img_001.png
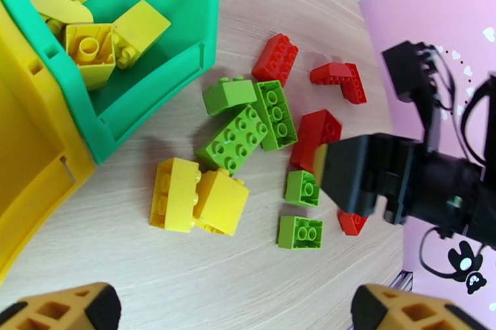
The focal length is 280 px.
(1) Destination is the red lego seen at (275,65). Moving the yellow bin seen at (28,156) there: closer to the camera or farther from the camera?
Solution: farther
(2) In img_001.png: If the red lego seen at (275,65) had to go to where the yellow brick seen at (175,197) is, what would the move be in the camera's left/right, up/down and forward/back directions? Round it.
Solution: left: 8 cm, then down: 12 cm, then back: 8 cm
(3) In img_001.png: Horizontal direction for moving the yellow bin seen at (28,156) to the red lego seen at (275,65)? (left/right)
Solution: right
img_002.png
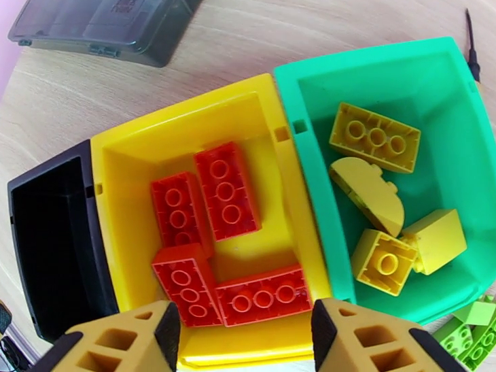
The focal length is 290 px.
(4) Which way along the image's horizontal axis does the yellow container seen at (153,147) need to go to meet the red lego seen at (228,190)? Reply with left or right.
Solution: right
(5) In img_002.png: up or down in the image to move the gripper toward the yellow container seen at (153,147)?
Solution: up
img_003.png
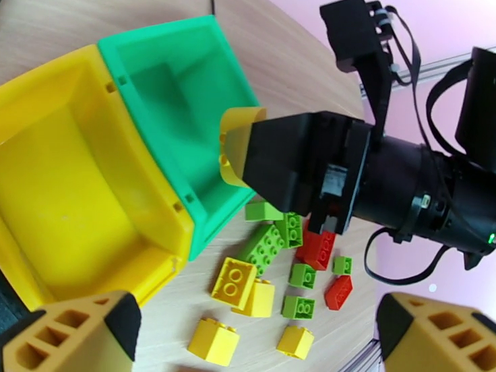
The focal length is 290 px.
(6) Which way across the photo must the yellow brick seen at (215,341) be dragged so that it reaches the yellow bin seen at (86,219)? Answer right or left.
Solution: left
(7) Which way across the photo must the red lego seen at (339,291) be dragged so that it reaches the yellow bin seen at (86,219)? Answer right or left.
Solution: left
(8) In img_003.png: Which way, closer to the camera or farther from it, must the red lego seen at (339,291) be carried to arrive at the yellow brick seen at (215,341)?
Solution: closer
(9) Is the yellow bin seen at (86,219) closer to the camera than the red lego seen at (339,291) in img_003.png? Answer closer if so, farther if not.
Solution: closer
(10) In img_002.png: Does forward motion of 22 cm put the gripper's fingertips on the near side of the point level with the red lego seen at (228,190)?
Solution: no
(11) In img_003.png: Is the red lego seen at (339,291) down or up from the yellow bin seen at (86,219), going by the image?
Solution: down
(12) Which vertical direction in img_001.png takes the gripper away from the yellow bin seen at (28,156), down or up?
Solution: down
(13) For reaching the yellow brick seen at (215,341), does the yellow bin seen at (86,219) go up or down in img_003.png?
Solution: down
